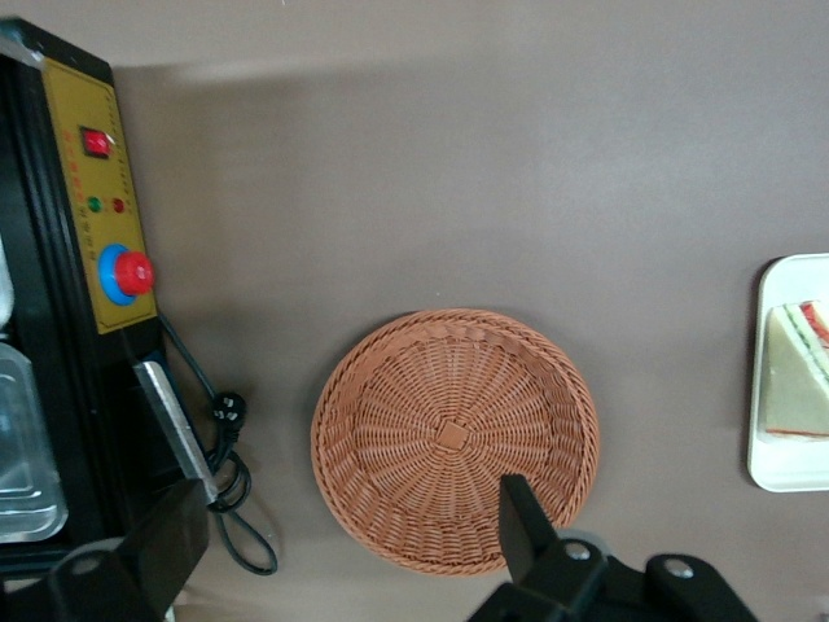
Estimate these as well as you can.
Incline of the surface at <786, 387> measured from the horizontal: 81 deg
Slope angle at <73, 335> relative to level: 31 deg
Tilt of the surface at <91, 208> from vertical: 1 deg
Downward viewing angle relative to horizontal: 80 deg
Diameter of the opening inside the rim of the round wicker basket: 27.1 centimeters
